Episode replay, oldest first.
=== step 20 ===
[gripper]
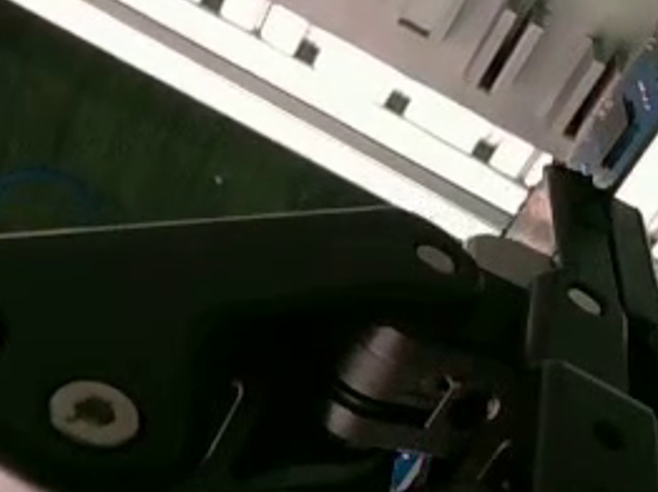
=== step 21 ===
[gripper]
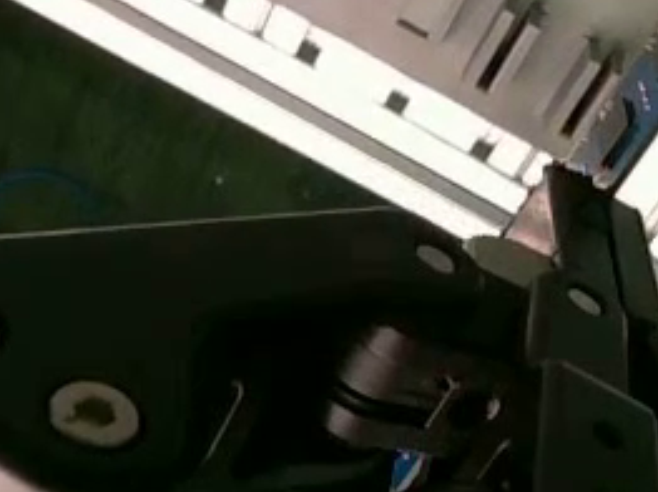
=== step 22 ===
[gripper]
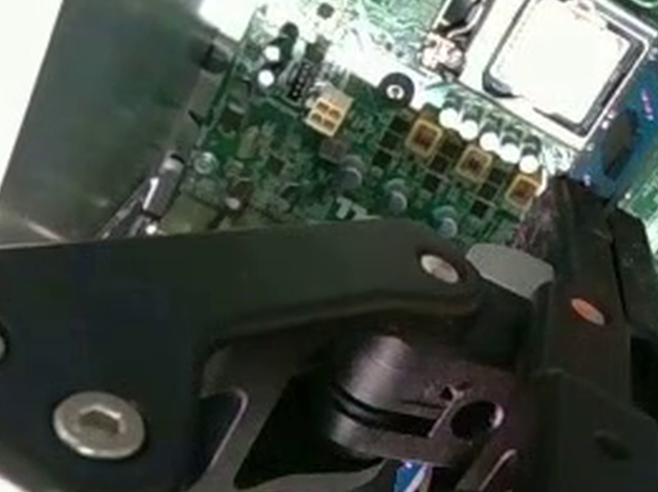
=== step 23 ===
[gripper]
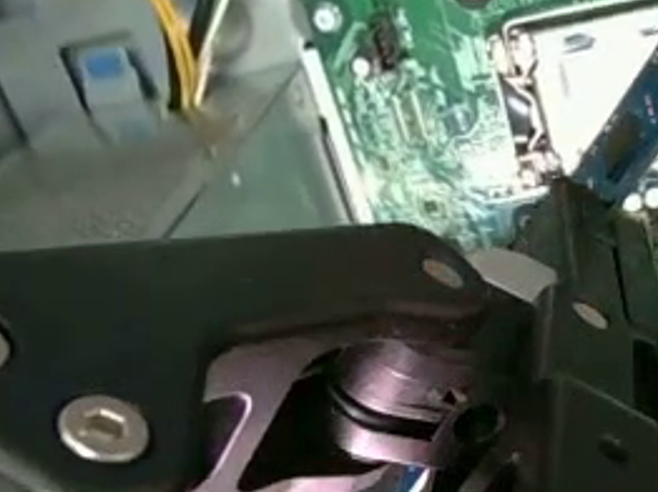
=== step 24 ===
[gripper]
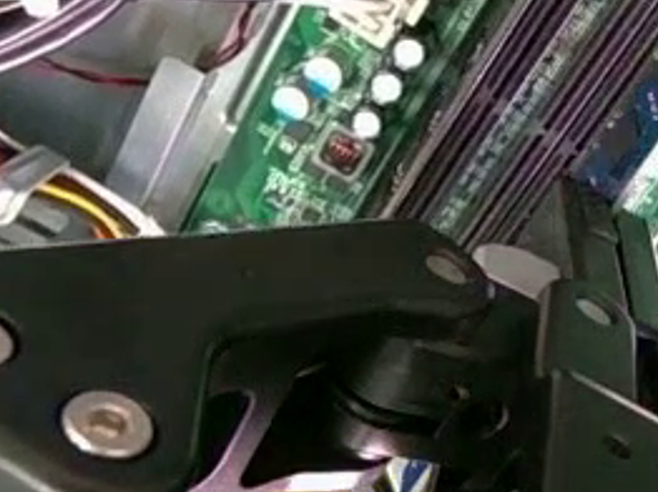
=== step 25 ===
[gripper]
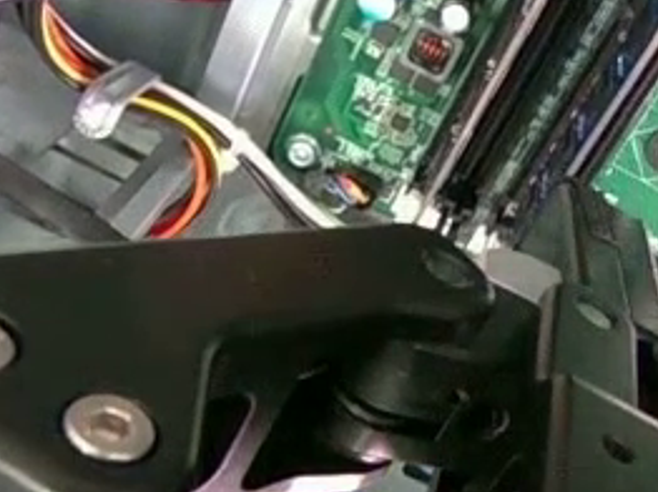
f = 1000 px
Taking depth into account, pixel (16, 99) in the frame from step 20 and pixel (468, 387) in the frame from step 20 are 53.0in apart.
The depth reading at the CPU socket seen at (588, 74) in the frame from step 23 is 11.2in.
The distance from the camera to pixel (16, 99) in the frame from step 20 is 54.3in.
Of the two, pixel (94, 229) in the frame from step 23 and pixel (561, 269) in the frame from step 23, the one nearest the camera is pixel (561, 269) in the frame from step 23.
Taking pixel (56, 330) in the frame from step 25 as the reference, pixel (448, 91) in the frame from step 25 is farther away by 5.5in.
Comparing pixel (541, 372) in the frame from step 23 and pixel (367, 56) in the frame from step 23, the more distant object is pixel (367, 56) in the frame from step 23.
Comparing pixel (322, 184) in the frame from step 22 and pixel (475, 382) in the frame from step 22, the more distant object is pixel (322, 184) in the frame from step 22.
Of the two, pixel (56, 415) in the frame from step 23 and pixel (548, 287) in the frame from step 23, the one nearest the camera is pixel (56, 415) in the frame from step 23.
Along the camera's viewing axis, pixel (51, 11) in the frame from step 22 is 7.1in out.
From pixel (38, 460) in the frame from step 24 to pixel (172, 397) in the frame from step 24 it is 0.5in.
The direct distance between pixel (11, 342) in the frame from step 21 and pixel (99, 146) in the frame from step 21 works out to 53.2in.
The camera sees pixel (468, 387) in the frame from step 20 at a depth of 4.4in.
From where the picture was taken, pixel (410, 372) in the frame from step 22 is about 4.3in away.
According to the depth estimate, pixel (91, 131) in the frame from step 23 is 12.6in from the camera.
